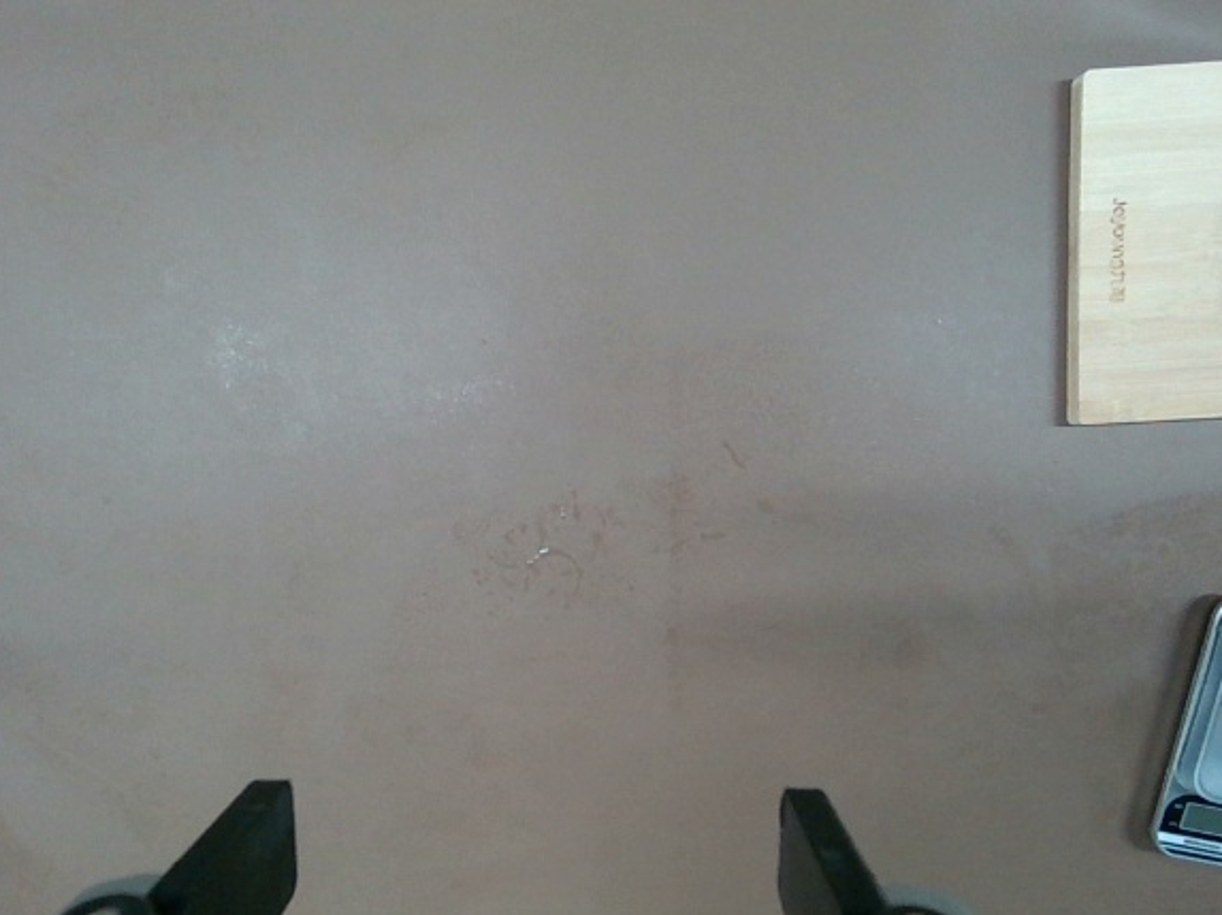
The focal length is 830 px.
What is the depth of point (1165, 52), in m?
0.565
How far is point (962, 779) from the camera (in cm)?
63.3
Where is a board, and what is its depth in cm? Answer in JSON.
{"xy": [1169, 137], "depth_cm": 56.2}
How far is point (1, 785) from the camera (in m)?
0.642
